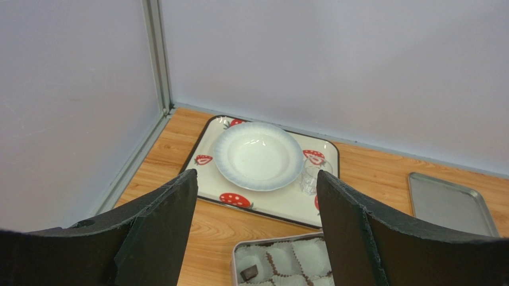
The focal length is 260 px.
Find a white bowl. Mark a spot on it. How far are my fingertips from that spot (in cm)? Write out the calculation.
Where the fingertips would meet: pixel (256, 178), depth ≈ 14.9 cm
White bowl: pixel (258, 156), depth ≈ 62.4 cm
Ahead = object depth - fingertip depth = 62.4 - 14.9 = 47.5 cm
Right of the fingertips ≈ 0.1 cm
Down from the fingertips ≈ 0.7 cm
Total distance = √(ahead² + right² + down²) = √(47.5² + 0.1² + 0.7²) = 47.5 cm
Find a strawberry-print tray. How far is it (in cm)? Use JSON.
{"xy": [274, 203], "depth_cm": 55.5}
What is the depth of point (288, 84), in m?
0.662
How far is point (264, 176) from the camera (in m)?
0.586
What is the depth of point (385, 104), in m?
0.650
